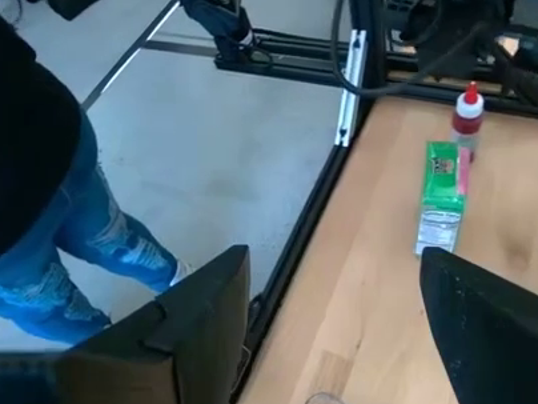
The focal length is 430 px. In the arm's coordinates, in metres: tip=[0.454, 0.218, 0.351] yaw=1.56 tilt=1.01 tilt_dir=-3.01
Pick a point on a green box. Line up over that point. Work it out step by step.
Green box: pixel (442, 195)
Spot straight below the gripper: below the picture
Gap right in the picture ≈ 0.068 m
Gap up in the picture ≈ 0.177 m
Picture right, in the arm's axes = (cos(yaw), sin(yaw)) = (cos(1.56), sin(1.56)) = (0.011, 1.000)
Picture up, in the arm's axes = (-sin(yaw), cos(yaw)) = (-1.000, 0.011)
Move = gap right * picture right + gap up * picture up = 0.068 * (0.011, 1.000) + 0.177 * (-1.000, 0.011) = (-0.176, 0.070) m
New position = tip + move = (0.454, 0.218) + (-0.176, 0.070) = (0.278, 0.288) m
Length of the move = sqrt((-0.176)^2 + 0.070^2) = 0.189 m
Lined up to begin with (within 0.02 m)? 0.189 >= 0.02, so no
